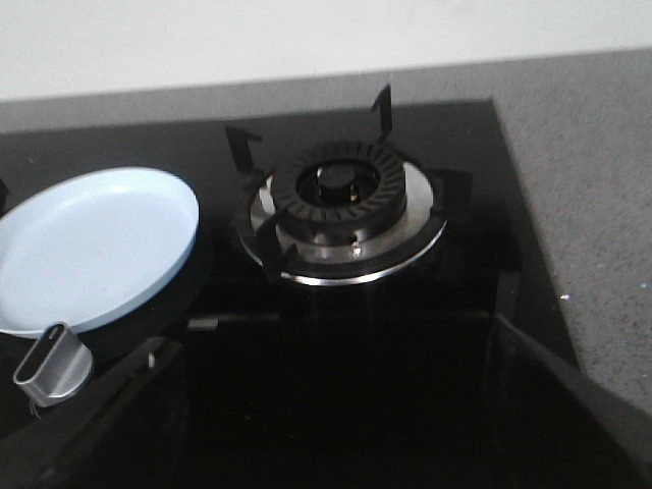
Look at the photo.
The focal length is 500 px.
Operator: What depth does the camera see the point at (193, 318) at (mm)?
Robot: 357 millimetres
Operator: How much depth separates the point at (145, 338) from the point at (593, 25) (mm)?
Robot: 236 millimetres
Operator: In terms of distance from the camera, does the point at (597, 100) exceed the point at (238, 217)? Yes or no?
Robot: yes
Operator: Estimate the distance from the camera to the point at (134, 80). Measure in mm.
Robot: 670 millimetres
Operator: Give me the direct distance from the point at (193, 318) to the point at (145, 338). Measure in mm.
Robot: 34 millimetres
